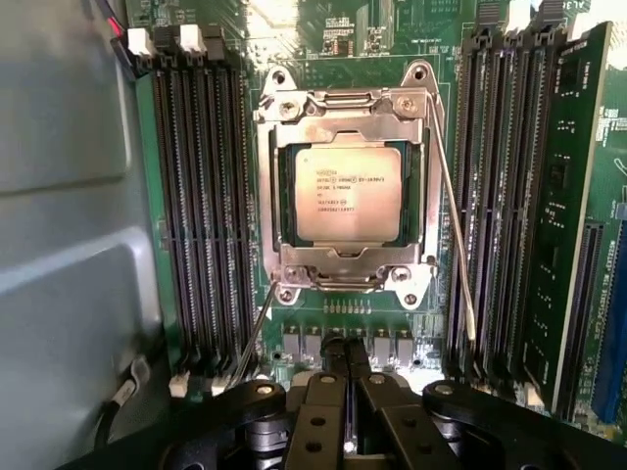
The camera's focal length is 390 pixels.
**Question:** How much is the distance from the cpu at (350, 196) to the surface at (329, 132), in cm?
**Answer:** about 2.7 cm

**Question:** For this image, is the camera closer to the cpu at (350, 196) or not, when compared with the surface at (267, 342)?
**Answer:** yes

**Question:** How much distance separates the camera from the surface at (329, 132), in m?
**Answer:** about 0.153 m

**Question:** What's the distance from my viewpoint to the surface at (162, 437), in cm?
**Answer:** about 8.0 cm

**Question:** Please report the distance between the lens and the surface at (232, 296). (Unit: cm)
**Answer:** about 18.1 cm

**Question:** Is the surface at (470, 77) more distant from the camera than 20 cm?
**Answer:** no

